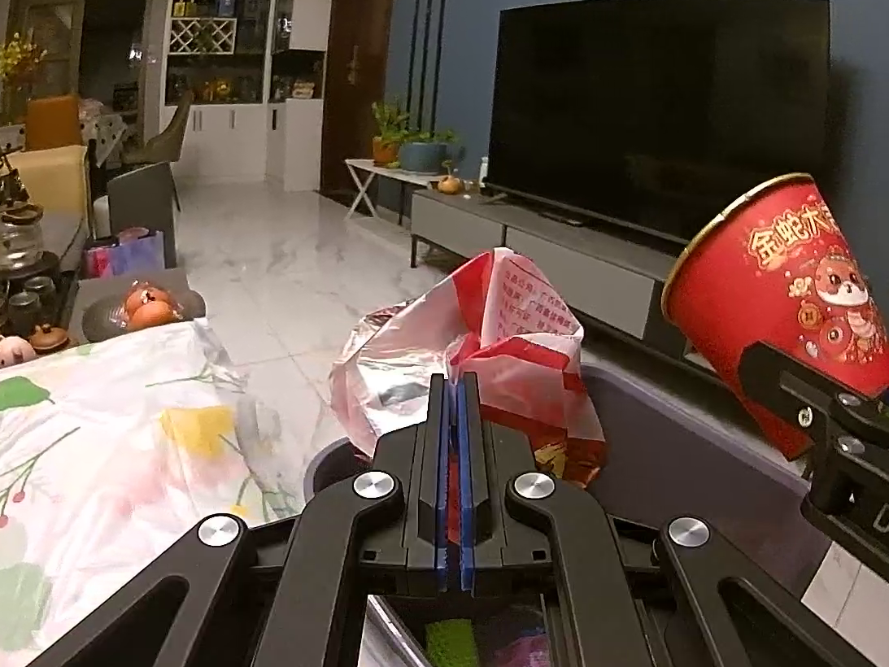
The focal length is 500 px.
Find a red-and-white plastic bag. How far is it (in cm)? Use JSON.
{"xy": [496, 320], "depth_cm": 13.8}
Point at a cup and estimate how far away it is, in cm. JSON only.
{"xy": [772, 269], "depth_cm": 13.5}
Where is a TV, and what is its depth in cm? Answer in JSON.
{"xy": [636, 111], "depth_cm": 153.5}
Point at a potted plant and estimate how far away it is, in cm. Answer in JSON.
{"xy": [392, 119], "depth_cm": 271.5}
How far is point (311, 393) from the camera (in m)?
1.319
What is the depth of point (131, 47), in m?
3.489
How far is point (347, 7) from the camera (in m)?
3.574
